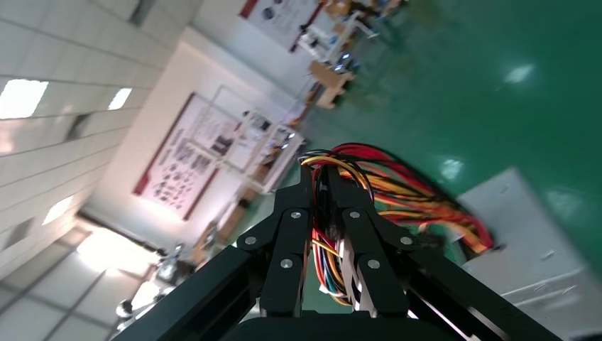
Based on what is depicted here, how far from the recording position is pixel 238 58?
709.4 centimetres

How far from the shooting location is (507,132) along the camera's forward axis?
193.6 cm

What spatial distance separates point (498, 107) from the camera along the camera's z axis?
82.06 inches

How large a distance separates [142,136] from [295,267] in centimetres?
786.5

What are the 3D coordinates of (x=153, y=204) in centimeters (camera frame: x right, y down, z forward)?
(-354.0, 73.9, 738.2)

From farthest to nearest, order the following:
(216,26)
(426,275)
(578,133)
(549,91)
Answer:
(216,26) → (549,91) → (578,133) → (426,275)

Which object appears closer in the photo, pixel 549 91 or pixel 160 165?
pixel 549 91

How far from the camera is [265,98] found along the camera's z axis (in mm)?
7390

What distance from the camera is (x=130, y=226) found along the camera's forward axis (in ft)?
24.09

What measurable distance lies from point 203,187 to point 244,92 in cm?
248.3

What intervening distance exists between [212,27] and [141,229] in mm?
5004

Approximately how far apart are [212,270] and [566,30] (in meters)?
2.61

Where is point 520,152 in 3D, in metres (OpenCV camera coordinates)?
(1.292, -0.124, 1.803)

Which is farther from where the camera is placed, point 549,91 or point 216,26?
point 216,26

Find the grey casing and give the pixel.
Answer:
(525,249)

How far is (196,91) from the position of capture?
7.04 m

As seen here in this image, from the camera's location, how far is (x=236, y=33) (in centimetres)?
697.3

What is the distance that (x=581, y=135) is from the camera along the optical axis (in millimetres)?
1559
